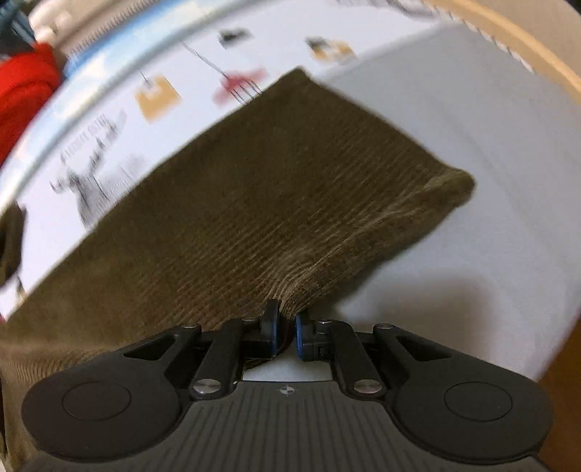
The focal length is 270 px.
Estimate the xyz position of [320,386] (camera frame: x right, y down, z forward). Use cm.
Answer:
(0.6, 3.4, 6.0)

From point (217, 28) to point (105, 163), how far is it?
37.0cm

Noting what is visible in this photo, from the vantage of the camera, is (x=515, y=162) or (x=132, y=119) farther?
(x=132, y=119)

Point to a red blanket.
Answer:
[22, 84]

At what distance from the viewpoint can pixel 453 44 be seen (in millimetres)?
300

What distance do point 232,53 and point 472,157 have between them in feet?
1.330

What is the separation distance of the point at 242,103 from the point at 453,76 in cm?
30.3

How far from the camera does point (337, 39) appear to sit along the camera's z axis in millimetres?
339

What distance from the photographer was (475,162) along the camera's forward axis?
23.6 cm

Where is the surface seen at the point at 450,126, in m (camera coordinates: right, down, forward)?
(0.181, -0.140, 0.255)

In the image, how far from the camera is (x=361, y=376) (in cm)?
6.2

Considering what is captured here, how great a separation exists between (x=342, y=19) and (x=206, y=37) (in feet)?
0.917

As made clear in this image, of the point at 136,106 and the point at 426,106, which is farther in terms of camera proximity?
the point at 136,106

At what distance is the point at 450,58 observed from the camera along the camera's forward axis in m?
0.290

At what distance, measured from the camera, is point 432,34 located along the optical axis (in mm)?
313

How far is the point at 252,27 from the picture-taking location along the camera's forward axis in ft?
1.304

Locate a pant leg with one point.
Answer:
(254, 203)

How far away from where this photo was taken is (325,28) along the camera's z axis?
1.167 ft
